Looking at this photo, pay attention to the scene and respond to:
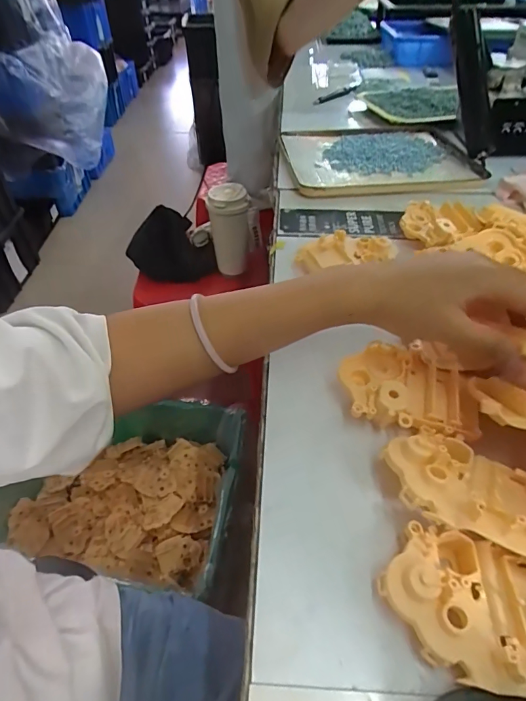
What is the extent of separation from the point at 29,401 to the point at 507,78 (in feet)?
2.36

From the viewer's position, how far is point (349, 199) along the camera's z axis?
21.06 inches

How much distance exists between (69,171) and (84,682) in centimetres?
231.7

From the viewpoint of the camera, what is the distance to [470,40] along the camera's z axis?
0.55 meters

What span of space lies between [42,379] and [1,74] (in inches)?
72.11

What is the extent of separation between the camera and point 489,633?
7.77 inches

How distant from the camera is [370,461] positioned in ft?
0.91

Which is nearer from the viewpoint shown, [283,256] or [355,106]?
[283,256]

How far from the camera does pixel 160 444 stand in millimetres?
1106

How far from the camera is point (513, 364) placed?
25.7 centimetres

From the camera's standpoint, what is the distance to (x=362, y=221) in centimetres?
49.1

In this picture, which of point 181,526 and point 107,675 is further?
point 181,526

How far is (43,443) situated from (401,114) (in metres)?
0.77

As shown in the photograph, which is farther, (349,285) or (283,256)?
(283,256)

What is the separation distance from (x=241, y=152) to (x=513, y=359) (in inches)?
44.49

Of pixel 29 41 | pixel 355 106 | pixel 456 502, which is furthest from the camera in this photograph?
pixel 29 41

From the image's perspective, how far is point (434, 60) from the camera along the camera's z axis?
3.405 ft

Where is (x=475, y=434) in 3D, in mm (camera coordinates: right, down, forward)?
(139, 55, 270)

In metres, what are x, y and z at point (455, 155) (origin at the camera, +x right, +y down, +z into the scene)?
(0.286, -0.290, 0.616)

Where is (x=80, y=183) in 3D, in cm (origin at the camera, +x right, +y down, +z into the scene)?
(-101.8, -93.0, 230.7)

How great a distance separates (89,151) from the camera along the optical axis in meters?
1.89

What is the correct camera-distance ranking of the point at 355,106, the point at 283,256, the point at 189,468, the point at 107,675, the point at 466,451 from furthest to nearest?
the point at 189,468, the point at 355,106, the point at 283,256, the point at 107,675, the point at 466,451

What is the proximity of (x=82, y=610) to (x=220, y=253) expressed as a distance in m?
0.74
